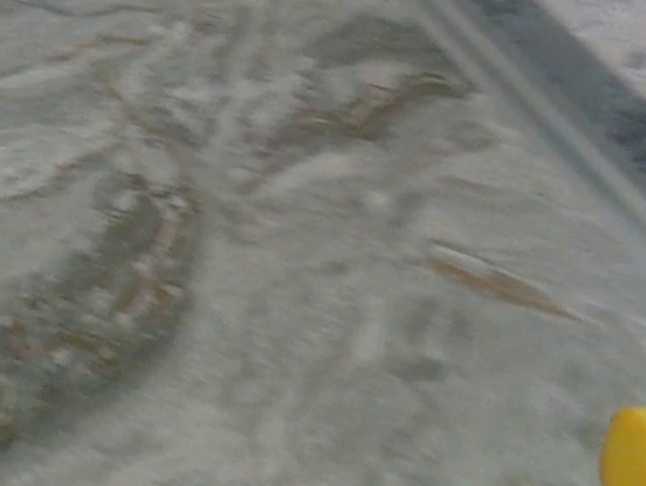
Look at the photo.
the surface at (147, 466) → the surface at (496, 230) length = 13.8cm
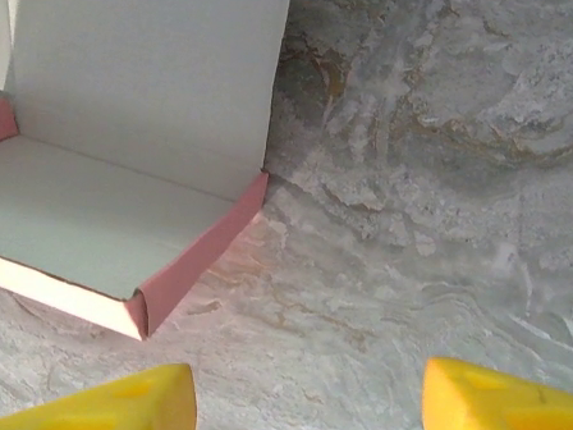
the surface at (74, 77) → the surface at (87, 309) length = 18.4cm
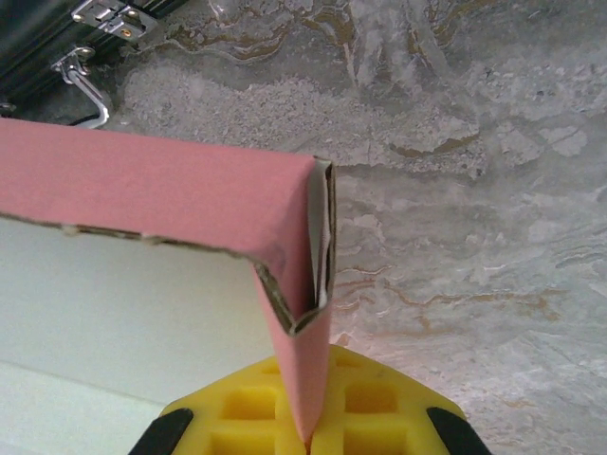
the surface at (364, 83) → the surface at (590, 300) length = 14.0cm
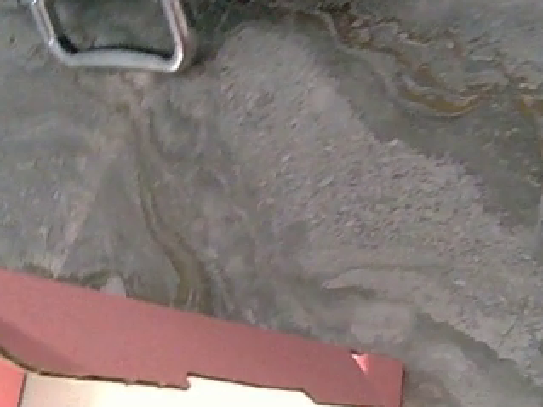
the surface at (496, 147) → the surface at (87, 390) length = 20.0cm
